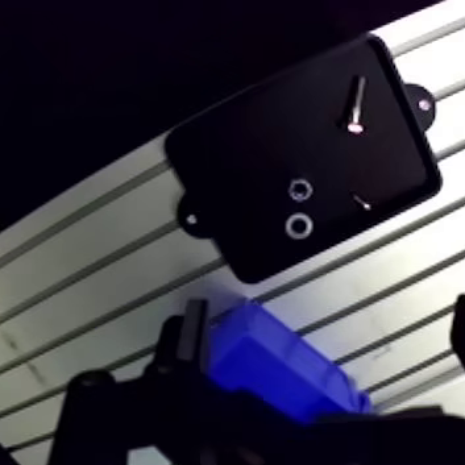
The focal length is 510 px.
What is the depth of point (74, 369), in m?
0.501
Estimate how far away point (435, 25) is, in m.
0.376
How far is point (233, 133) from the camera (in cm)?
40.7
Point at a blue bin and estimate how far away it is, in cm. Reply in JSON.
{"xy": [275, 361], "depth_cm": 41.0}
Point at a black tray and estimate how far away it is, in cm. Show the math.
Pixel: (256, 160)
Opposite edges: (264, 80), (344, 240)
Span in the image = √((344 − 264)² + (240 − 80)²) = 179 px
True span ≈ 15.3 cm
Depth = focal length × true span ÷ span in the image = 510 × 15.3 ÷ 179 = 43.6 cm
